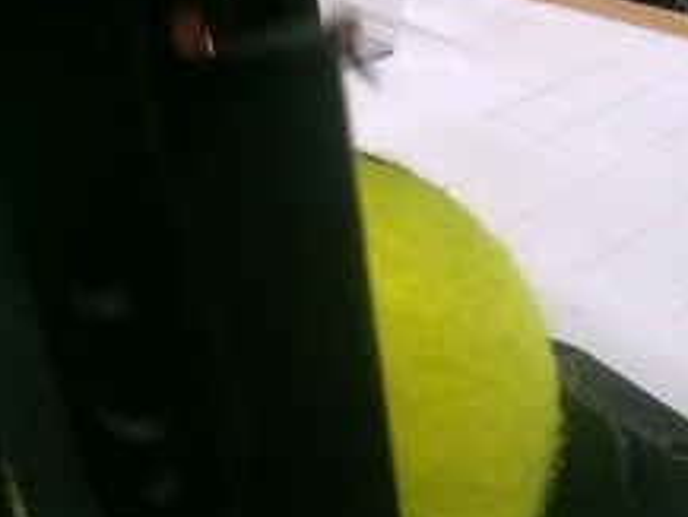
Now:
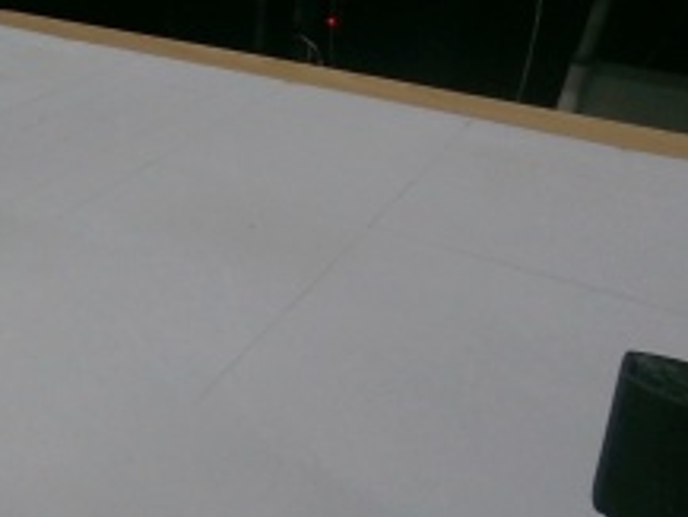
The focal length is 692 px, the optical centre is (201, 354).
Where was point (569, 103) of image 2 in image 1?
out of view
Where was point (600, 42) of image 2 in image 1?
out of view
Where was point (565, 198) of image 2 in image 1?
out of view
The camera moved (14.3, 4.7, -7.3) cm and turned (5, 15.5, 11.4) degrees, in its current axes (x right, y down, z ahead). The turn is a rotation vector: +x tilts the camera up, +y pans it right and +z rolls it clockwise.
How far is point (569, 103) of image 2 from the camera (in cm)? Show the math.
Same point in image 1: out of view, so can't triangulate
Depth ~ 142.9 cm
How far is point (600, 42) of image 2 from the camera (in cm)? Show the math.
Same point in image 1: out of view, so can't triangulate
Depth ~ 135.8 cm
